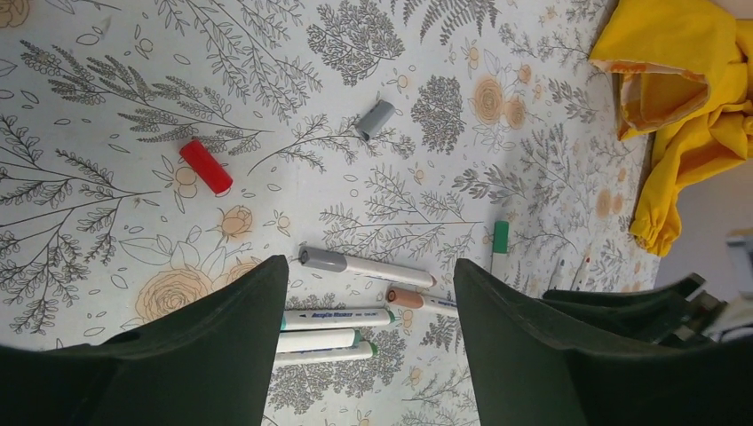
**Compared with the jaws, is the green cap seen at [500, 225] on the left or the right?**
right

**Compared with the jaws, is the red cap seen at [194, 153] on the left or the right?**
left

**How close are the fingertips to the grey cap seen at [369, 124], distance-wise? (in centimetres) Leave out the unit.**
14.0

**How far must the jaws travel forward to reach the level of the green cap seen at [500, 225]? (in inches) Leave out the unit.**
5.9

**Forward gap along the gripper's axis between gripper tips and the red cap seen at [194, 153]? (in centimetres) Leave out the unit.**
7.7

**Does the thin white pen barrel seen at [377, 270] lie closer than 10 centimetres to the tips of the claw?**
no

